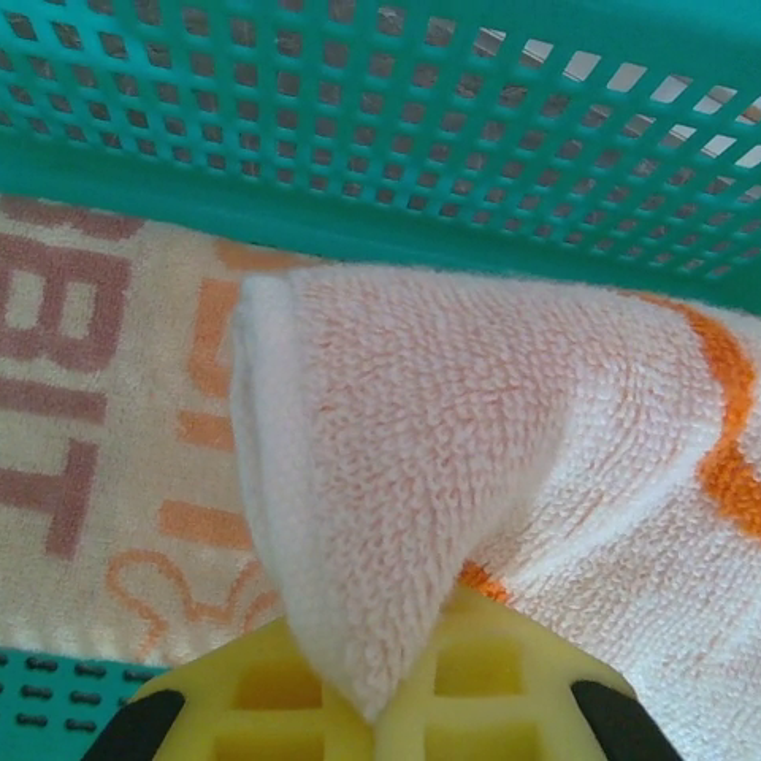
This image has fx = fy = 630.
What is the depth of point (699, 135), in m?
0.15
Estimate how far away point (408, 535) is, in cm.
7.7
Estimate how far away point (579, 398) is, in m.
0.10
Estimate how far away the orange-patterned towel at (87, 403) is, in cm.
18.1
